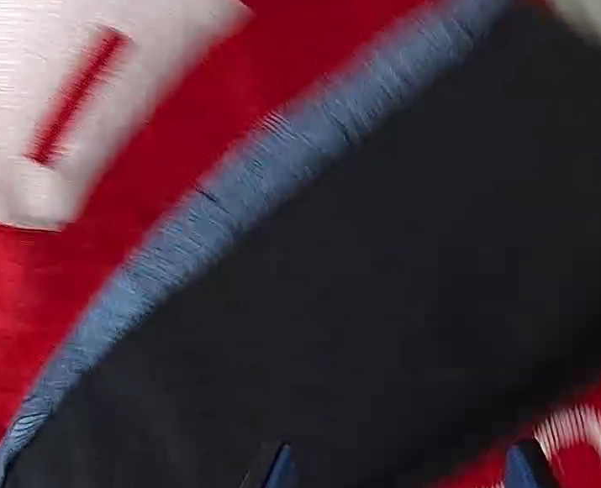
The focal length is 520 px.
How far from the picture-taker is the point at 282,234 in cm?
20.5

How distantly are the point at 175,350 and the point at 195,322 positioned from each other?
0.67 inches

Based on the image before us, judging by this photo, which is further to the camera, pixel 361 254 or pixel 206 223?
pixel 206 223

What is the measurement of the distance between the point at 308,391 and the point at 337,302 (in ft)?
0.11

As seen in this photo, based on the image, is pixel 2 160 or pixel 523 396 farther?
pixel 2 160

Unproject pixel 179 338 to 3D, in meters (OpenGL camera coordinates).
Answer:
(-0.055, -0.041, -0.225)

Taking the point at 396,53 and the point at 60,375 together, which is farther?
the point at 60,375

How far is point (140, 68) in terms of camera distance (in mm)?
232

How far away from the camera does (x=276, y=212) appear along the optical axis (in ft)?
0.69

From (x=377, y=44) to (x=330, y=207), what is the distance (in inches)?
2.99

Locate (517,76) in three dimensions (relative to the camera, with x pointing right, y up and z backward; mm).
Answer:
(72, 61, -163)

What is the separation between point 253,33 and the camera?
0.23m

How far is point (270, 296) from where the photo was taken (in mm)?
198

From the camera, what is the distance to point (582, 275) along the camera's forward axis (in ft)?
0.43

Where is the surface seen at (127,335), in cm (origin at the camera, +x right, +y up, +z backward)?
(-9.1, -4.4, -25.6)

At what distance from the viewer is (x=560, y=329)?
0.13 m

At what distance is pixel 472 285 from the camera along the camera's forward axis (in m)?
0.15

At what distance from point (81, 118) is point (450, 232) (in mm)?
193

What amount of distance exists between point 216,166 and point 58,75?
96 mm

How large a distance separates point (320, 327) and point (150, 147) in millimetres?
146

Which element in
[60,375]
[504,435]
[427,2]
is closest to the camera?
[504,435]

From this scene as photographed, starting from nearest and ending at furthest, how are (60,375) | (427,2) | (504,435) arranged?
(504,435)
(427,2)
(60,375)

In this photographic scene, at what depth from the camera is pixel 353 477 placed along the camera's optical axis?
0.15 m
